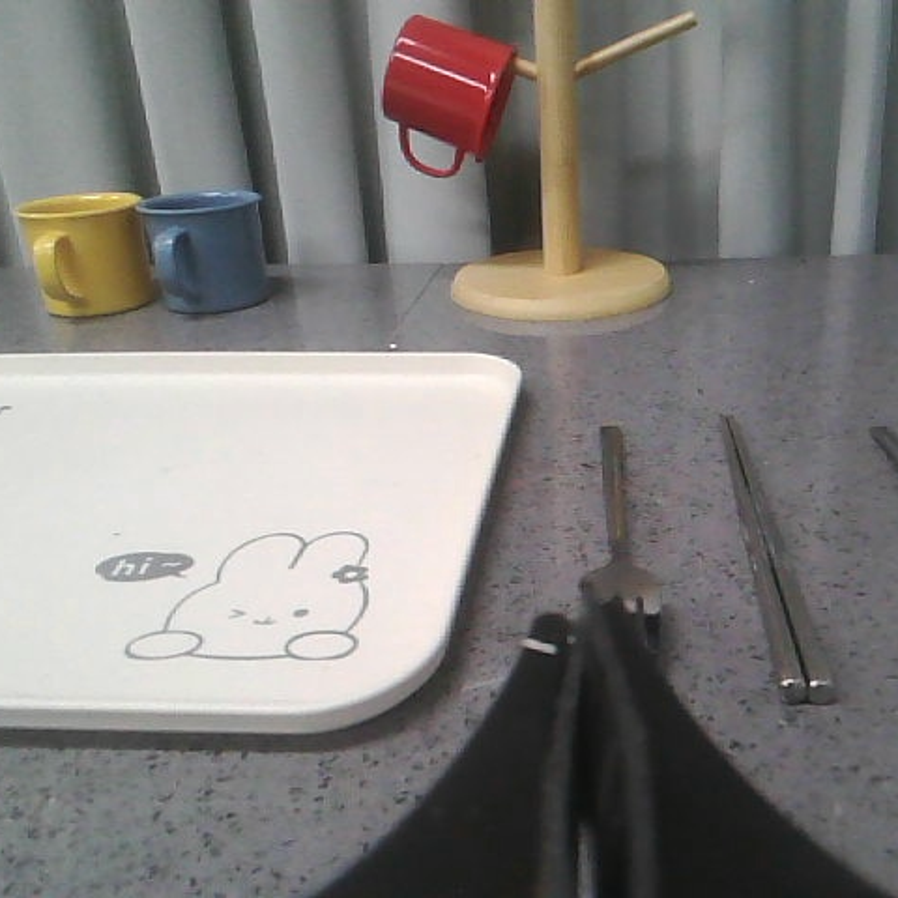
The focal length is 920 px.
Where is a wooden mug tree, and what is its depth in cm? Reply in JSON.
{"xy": [562, 281], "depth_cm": 60.6}
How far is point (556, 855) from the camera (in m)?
0.066
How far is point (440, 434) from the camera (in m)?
0.405
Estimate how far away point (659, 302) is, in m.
0.595
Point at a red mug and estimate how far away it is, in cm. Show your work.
Position in the image: (449, 75)
Edges: (383, 79), (498, 120)
Size in pixels = sqrt((498 - 383)^2 + (120 - 79)^2) = 122 px
Physical size ≈ 7.3 cm
Distance from the camera = focal length * physical size / size in pixels = 920 * 7.3 / 122 = 55.0 cm
